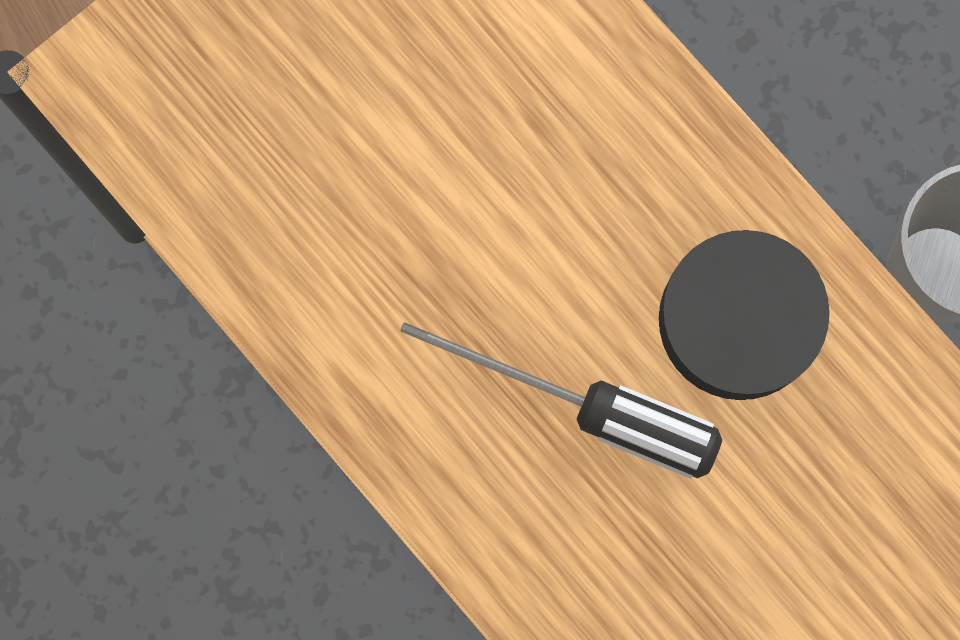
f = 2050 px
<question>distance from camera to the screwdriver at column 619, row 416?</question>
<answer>Roughly 0.738m.</answer>
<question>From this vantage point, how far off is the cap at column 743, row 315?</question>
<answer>Roughly 0.744m.</answer>
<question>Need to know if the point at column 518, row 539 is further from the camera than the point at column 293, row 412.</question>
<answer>No.</answer>
